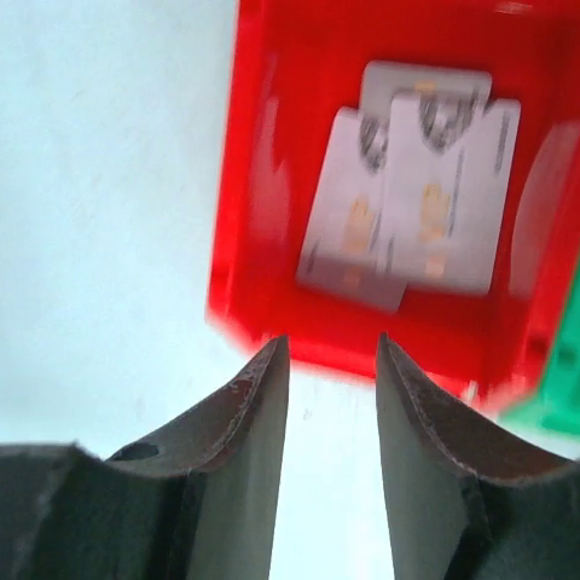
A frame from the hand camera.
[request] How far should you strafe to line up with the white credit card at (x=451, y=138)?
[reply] Right 52 millimetres.
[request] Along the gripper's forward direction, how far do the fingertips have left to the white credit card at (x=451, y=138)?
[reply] 115 millimetres.
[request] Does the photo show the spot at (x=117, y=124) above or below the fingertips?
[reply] Above.
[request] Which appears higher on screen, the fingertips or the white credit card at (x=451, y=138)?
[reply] The white credit card at (x=451, y=138).
